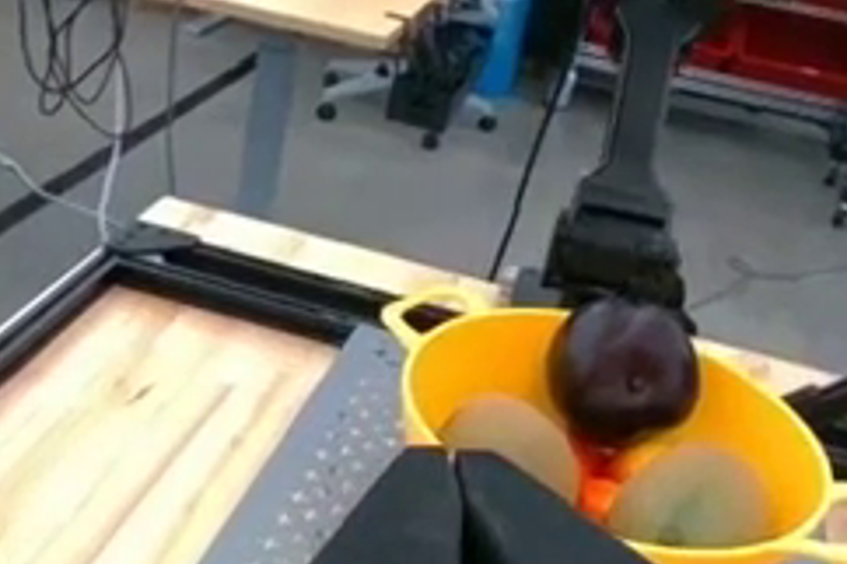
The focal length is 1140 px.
In reality, the dark fruit at (617,359) is 55 millimetres wide.
From the lens, the dark fruit at (617,359) is about 426 millimetres away.
